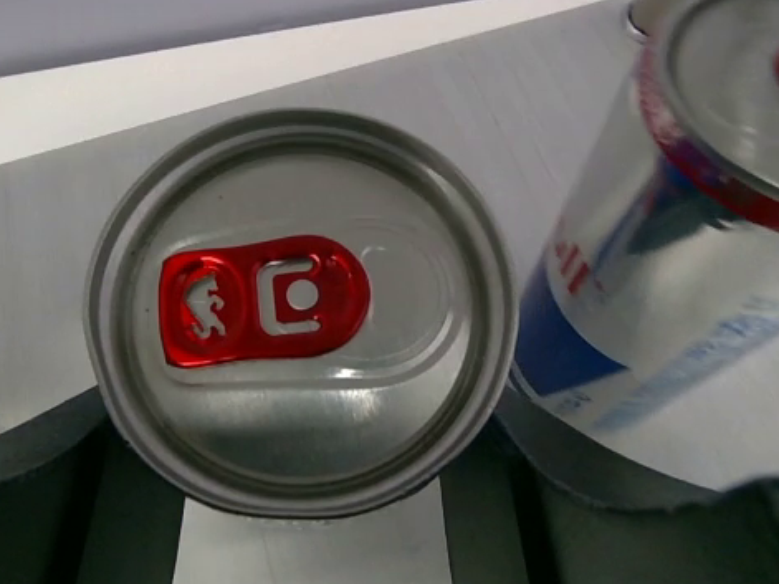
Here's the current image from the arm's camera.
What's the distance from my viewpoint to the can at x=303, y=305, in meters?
0.078
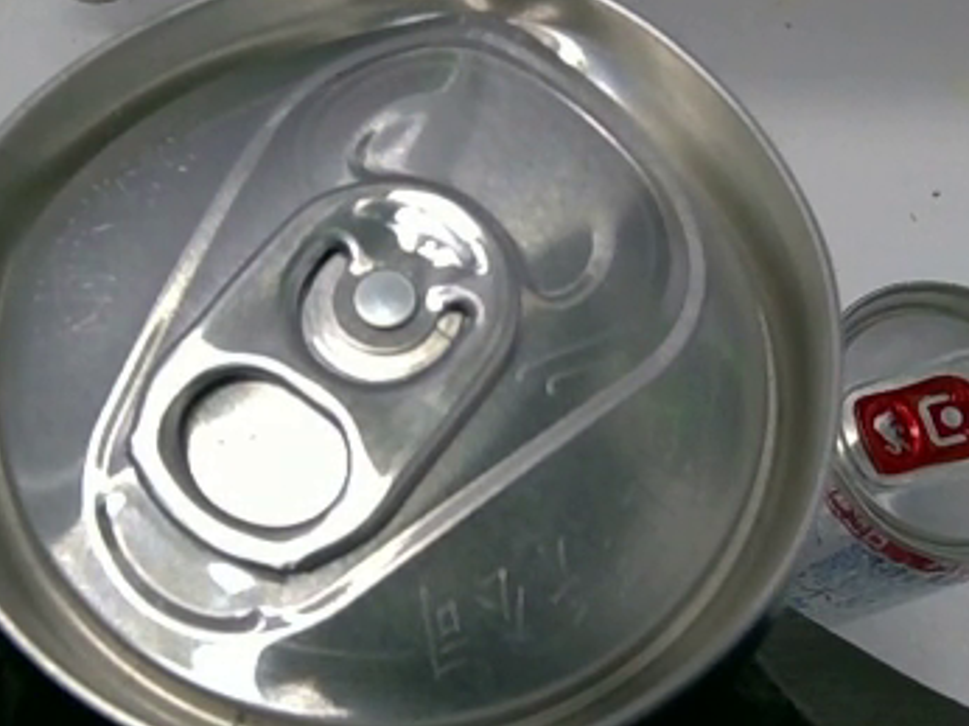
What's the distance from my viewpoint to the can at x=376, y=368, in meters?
0.100
